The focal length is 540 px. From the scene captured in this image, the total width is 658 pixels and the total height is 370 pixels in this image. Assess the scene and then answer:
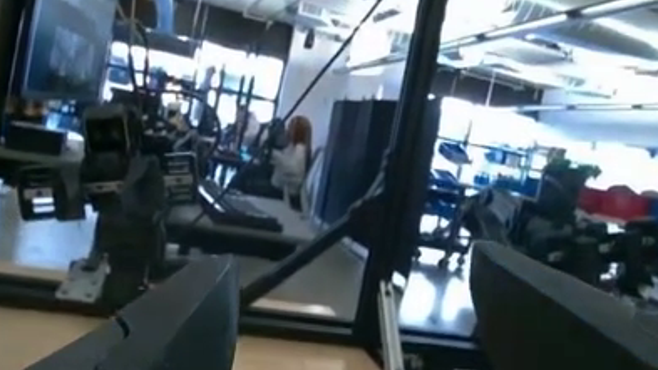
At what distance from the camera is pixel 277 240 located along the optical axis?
1197 mm

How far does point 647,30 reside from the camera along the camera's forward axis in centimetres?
458.2

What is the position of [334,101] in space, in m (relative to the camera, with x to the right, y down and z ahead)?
(0.036, -0.718, 4.647)

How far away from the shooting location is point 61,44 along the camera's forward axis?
1.121 m

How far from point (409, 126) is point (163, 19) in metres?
4.320

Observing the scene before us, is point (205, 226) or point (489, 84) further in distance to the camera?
point (489, 84)

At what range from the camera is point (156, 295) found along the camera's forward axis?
8.2cm

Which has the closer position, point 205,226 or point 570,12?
point 205,226

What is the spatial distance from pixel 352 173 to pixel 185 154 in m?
3.604

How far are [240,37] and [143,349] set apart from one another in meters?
4.854

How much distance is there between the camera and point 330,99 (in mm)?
4646

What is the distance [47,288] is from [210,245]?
458 mm

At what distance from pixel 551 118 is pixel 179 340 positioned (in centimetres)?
525.8

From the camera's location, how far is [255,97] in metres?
4.702

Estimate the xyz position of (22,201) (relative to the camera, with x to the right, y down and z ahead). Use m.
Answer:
(-0.316, 0.017, 0.541)

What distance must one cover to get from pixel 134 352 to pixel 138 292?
0.701 meters

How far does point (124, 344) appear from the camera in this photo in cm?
6.6

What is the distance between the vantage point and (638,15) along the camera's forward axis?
4.511m

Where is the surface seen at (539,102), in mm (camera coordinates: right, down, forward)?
(1873, -734, 4908)

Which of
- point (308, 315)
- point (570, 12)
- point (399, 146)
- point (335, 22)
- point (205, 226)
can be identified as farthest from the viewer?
point (335, 22)

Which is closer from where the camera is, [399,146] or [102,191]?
[102,191]

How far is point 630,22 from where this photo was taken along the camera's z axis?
4.552 m

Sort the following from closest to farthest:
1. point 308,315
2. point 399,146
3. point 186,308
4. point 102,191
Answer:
point 186,308
point 102,191
point 399,146
point 308,315
